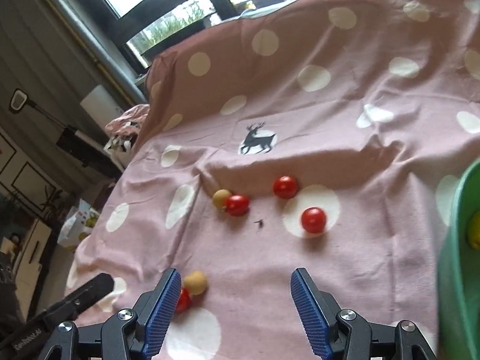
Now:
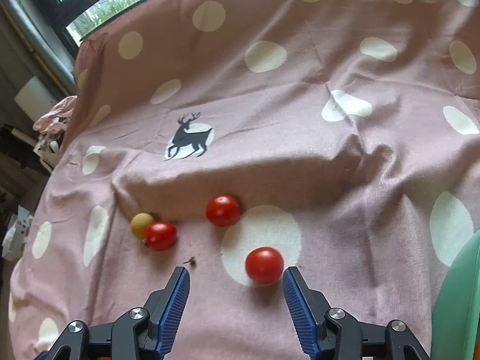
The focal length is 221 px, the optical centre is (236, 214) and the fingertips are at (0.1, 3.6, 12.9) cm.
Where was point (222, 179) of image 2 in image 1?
[284, 165]
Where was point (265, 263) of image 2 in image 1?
[314, 217]
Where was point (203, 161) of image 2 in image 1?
[270, 154]
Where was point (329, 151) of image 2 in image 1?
[358, 146]
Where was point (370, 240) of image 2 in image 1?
[386, 203]
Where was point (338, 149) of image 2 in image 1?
[364, 144]
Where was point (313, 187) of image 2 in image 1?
[348, 171]
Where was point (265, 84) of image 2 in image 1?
[314, 101]
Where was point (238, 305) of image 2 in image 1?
[293, 250]
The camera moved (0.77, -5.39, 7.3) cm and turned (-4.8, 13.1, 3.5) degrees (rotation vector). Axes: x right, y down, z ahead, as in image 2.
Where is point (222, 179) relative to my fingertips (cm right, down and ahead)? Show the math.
Same point in image 1: (284, 165)
Lens distortion: small
With the camera's turn undone = (284, 165) rotated by (4.8, -13.1, -3.5) degrees = (230, 145)
Disparity in y = 145 - 179 = -34 px
Pixels from centre = 145 - 214 = -69 px
Depth = (focal length × move down - pixels from centre × move ahead) / disparity = (221 × (-5.39) - (-69) × 7.3) / (-34) = (-1191.19 - (-503.7)) / (-34) = -687.49 / (-34) = 20.2 cm
Right of the camera = (x - centre x) × depth / focal length = (222 - 236) × 20.2 / 221 = -1.3 cm
Down from the camera = (y - centre y) × depth / focal length = (179 - 214) × 20.2 / 221 = -3.2 cm
Offset = (right, down, depth) - fingertips = (-1.3, -3.2, 20.2) - (0.1, 3.6, 12.9) = (-1.4, -6.8, 7.3) cm
Between the fingers? no
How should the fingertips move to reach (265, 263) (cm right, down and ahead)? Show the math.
Same point in image 1: (314, 217)
Lens distortion: small
With the camera's turn undone = (314, 217) rotated by (4.8, -13.1, -3.5) degrees = (260, 196)
Disparity in y = 196 - 263 = -67 px
Pixels from centre = 196 - 214 = -18 px
Depth = (focal length × move down - pixels from centre × move ahead) / disparity = (221 × (-5.39) - (-18) × 7.3) / (-67) = (-1191.19 - (-131.4)) / (-67) = -1059.79 / (-67) = 15.8 cm
Right of the camera = (x - centre x) × depth / focal length = (265 - 236) × 15.8 / 221 = 2.1 cm
Down from the camera = (y - centre y) × depth / focal length = (263 - 214) × 15.8 / 221 = 3.5 cm
Offset = (right, down, depth) - fingertips = (2.1, 3.5, 15.8) - (0.1, 3.6, 12.9) = (2.0, -0.1, 2.9) cm
Between the fingers? no
